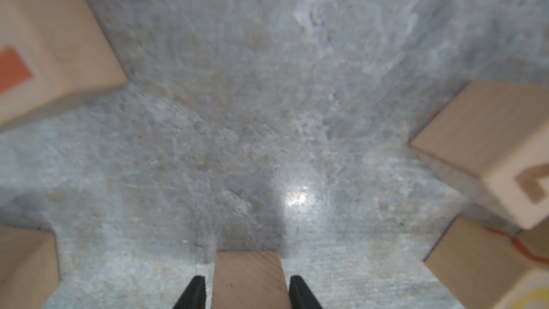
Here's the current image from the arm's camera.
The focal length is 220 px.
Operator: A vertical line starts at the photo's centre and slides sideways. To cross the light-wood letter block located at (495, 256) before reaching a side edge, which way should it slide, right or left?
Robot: Right.
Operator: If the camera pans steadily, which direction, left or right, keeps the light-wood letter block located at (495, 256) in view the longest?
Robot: Right.
